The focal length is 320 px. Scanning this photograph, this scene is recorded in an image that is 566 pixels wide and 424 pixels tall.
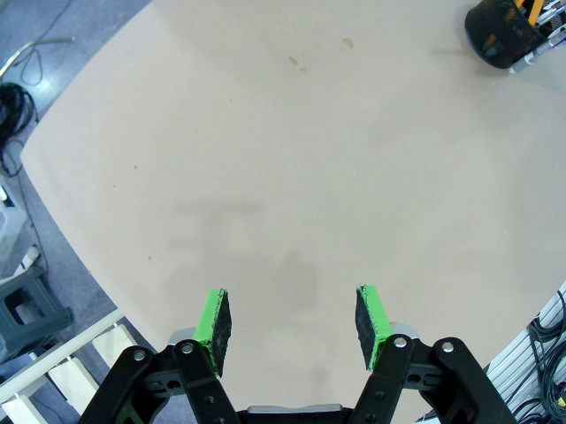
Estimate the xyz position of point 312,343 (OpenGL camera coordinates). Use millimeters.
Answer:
(31, -132, -316)

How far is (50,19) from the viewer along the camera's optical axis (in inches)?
41.43

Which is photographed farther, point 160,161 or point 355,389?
point 355,389

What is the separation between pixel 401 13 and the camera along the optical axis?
27.4 cm

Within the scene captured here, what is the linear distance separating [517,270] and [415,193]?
0.17 m

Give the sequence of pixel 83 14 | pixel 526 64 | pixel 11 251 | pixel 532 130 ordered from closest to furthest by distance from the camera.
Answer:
pixel 526 64 → pixel 532 130 → pixel 83 14 → pixel 11 251

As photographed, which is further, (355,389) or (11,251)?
(11,251)

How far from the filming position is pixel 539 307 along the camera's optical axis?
0.31 metres

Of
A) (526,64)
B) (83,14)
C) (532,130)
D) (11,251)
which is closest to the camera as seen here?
(526,64)

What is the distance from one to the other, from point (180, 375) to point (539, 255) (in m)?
0.40

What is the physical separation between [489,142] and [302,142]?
7.98 inches

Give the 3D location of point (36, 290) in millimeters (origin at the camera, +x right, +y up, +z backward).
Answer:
(-1091, -327, -1101)

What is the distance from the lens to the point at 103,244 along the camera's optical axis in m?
0.31

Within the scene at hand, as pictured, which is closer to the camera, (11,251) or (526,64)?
(526,64)

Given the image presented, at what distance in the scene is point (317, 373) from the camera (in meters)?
0.32

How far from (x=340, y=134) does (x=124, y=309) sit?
0.29 m

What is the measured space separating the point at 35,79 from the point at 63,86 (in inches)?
8.41

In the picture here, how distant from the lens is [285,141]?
11.54 inches

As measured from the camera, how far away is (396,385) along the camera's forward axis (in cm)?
7.9

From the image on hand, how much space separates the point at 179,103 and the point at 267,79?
8.9 cm

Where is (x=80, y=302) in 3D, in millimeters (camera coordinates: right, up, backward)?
(-885, -376, -1175)

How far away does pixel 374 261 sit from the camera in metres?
0.30

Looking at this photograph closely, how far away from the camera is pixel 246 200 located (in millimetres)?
300
